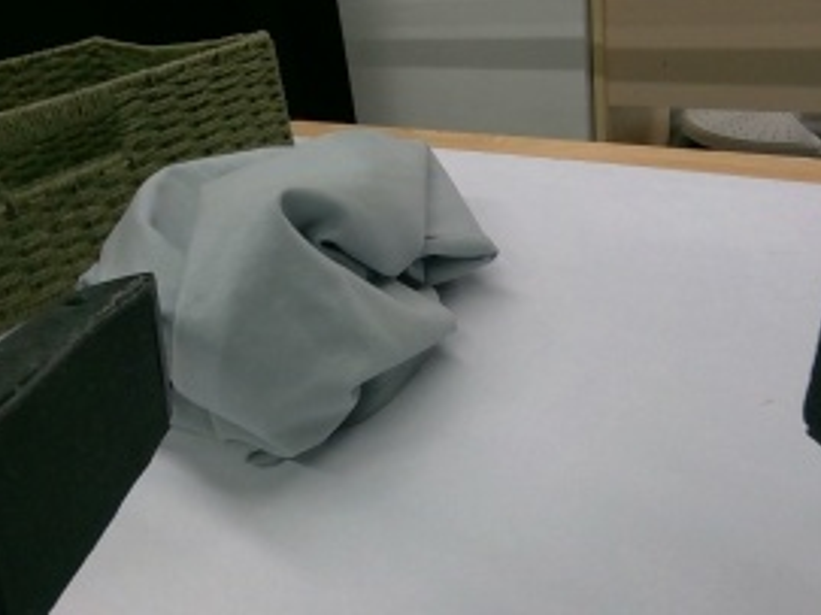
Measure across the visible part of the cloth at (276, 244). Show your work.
True size ≈ 13.5 cm
Edge pixels: (220, 157), (380, 404)
Apparent size = √((380 − 220)² + (404 − 157)²) = 294 px
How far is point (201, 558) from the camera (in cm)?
22.9
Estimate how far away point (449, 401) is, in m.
0.28
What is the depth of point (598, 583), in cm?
20.1
